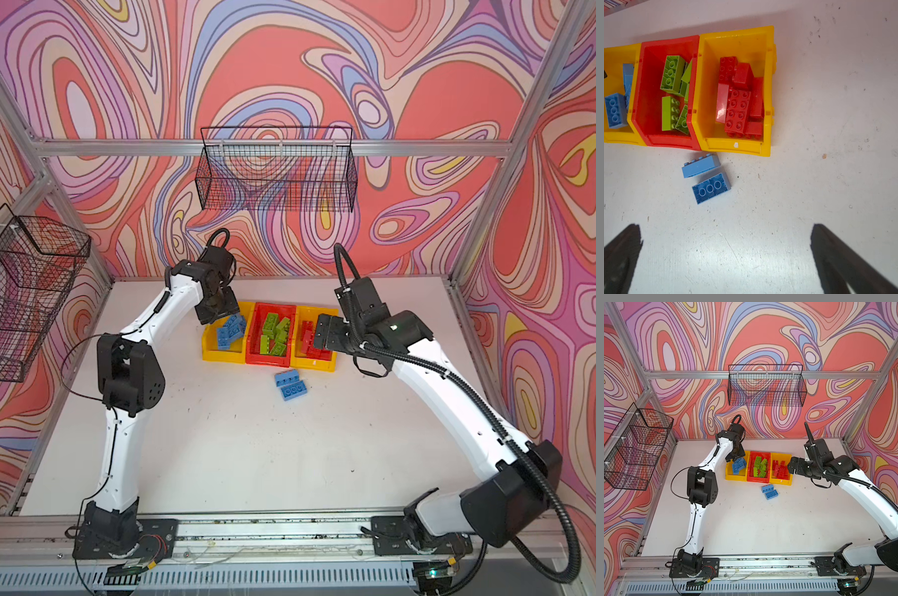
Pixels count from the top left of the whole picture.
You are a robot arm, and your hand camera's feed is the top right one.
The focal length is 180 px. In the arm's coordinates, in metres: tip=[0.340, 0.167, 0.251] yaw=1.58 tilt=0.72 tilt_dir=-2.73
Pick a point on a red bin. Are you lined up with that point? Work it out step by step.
Red bin: at (670, 141)
Where the gripper would land if it went straight down: (767, 185)
Offset right in the picture ≈ -0.170 m
Offset up in the picture ≈ 0.076 m
Picture right, in the arm's axes = (cos(yaw), sin(yaw)) = (cos(1.58), sin(1.58)) = (-0.009, 1.000)
Picture up, in the arm's axes = (-sin(yaw), cos(yaw)) = (-1.000, -0.009)
Move = offset right × picture right + offset up × picture up = -0.170 × (-0.009, 1.000) + 0.076 × (-1.000, -0.009) = (-0.074, -0.171) m
Target = tip + move = (0.340, 0.167) + (-0.074, -0.171) = (0.266, -0.004) m
Distance to move = √((-0.074)² + (-0.171)²) = 0.186 m
Lined up (within 0.02 m)? 0.186 ≥ 0.02, so no
